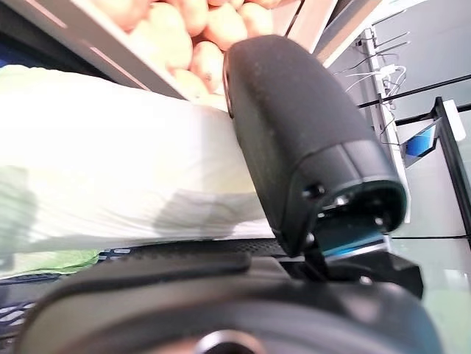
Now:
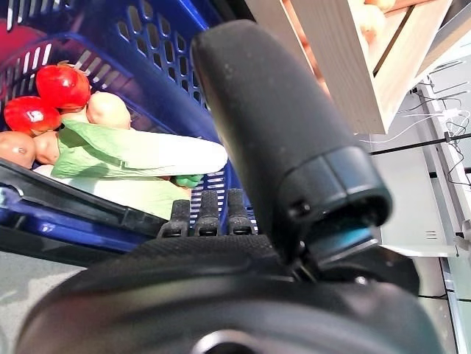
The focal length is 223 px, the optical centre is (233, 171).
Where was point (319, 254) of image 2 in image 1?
on the gripper
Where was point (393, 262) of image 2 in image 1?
on the gripper
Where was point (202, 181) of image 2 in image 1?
hidden
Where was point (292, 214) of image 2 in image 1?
on the gripper
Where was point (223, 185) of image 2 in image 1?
hidden
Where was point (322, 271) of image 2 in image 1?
on the gripper
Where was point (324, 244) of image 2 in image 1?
on the gripper
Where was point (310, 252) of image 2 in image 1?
on the gripper
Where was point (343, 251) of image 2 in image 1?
on the gripper
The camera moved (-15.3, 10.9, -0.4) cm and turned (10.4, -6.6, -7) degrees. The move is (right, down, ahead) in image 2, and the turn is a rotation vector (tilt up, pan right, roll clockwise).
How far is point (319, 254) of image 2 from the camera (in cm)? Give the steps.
Same point in image 1: it moves with the camera, so can't triangulate
Depth by eye ≈ 6.0 cm
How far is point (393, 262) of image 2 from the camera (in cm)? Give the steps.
Same point in image 1: it moves with the camera, so can't triangulate
Depth by eye ≈ 5.7 cm
